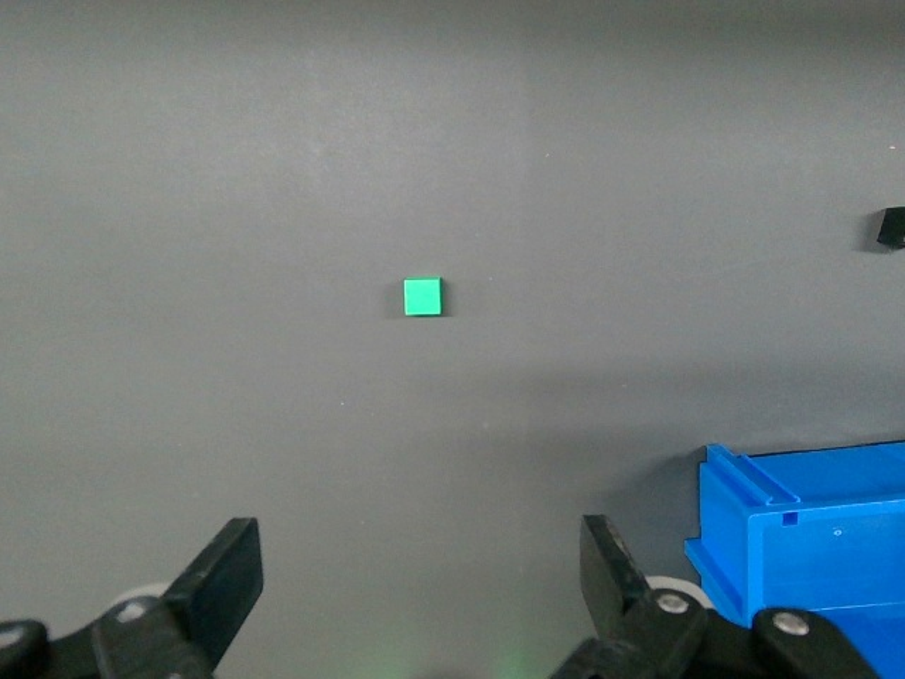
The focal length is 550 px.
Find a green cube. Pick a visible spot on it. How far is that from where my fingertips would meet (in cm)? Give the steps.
Where the fingertips would meet: pixel (422, 552), depth ~ 16.4 cm
Green cube: pixel (422, 293), depth ~ 57.2 cm
Ahead = object depth - fingertip depth = 57.2 - 16.4 = 40.8 cm
Right of the fingertips ~ -2.6 cm
Down from the fingertips ~ -11.6 cm
Distance = sqrt(ahead**2 + right**2 + down**2) = sqrt(40.8**2 + (-2.6)**2 + (-11.6)**2) = 42.5 cm
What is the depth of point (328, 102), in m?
0.545
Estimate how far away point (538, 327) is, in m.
0.587
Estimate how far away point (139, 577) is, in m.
0.653
